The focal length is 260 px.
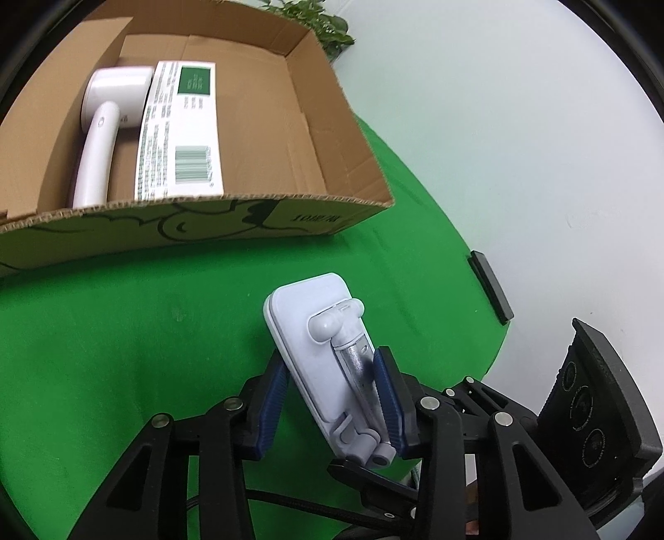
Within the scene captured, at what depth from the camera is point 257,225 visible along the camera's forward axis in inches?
6.85

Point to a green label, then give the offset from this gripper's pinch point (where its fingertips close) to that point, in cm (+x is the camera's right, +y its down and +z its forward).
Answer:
(183, 129), offset (-10.9, -15.2, 0.5)

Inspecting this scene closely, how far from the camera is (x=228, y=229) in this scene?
0.535 ft

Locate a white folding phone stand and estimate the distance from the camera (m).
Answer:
[316,345], 0.117 m

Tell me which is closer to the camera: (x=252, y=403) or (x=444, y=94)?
(x=252, y=403)

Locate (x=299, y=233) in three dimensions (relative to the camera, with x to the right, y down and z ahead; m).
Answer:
(-0.029, -0.049, 0.220)

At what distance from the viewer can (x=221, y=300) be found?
0.516 feet

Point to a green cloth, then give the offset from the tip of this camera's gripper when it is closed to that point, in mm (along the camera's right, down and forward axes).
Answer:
(125, 332), offset (-118, -10, -21)

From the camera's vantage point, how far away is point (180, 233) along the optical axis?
14.0 centimetres

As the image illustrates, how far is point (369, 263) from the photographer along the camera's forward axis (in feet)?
0.889

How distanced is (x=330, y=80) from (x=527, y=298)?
0.590 meters

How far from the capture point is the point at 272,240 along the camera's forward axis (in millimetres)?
208

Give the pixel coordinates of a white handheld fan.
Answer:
[104, 137]

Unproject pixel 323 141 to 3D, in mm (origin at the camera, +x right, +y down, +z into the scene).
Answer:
(-10, -167, 256)

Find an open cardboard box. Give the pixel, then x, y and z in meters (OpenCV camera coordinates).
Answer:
[291, 216], at (-0.030, -0.052, 0.178)

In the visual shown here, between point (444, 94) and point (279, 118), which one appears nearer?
point (279, 118)

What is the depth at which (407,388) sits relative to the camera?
9.3 cm

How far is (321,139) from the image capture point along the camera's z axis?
0.258m

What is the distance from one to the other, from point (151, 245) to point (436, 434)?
0.599ft

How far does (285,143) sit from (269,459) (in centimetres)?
28.5

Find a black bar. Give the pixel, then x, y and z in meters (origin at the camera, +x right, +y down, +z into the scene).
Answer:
(490, 287), at (0.333, -0.005, 0.467)

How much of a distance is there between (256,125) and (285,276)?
17.3 cm

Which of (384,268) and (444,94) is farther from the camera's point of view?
(444,94)
